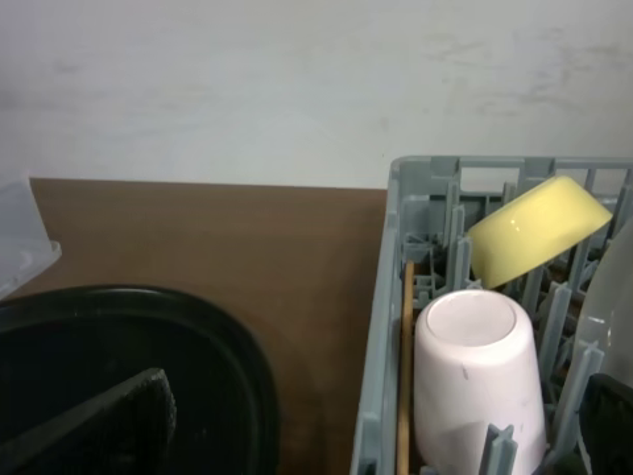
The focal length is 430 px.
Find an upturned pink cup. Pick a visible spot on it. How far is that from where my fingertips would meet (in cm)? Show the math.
Where the fingertips would meet: at (373, 393), depth ≈ 9.5 cm
Upturned pink cup: at (475, 370), depth ≈ 19.9 cm
Forward = object depth − fingertip depth = 19.9 − 9.5 = 10.4 cm
Right of the fingertips ≈ 4.7 cm
Down from the fingertips ≈ 2.7 cm
Distance = √(forward² + right² + down²) = √(10.4² + 4.7² + 2.7²) = 11.7 cm
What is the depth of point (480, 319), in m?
0.21
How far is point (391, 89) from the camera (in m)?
0.56
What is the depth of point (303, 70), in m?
0.57
